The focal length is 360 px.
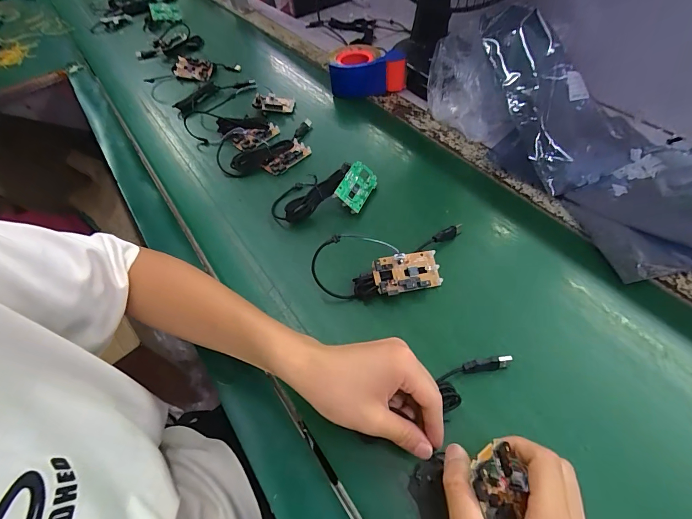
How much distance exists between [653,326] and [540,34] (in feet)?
1.472

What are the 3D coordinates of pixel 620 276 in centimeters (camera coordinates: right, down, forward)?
(32.0, 2.0, 41.6)

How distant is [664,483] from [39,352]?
0.524m

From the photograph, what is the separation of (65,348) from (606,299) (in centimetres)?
53.3

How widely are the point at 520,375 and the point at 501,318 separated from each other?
63 mm

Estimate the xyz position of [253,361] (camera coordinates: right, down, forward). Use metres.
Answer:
(-0.083, 0.092, 0.322)

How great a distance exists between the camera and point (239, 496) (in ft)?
1.350

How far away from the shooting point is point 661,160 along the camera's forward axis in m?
0.533

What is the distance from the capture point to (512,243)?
0.451 m

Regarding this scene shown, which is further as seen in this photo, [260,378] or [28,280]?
[260,378]

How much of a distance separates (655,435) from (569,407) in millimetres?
70

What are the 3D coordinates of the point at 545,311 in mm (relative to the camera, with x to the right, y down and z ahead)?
(224, 58, 399)

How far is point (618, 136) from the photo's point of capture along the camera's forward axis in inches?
22.30

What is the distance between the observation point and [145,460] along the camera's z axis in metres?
0.343

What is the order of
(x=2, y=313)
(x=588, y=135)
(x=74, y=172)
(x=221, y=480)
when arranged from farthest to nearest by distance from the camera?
(x=74, y=172) → (x=588, y=135) → (x=221, y=480) → (x=2, y=313)

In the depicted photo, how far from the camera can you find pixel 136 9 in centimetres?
120.2

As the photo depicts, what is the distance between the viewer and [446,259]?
447 mm

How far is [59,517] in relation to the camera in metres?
0.223

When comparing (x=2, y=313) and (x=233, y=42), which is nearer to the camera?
(x=2, y=313)

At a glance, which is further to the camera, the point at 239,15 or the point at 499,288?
the point at 239,15

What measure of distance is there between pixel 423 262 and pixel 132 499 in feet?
1.221

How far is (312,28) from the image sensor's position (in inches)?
38.26

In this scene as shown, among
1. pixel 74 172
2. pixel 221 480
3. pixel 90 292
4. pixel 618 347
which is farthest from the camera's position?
pixel 74 172
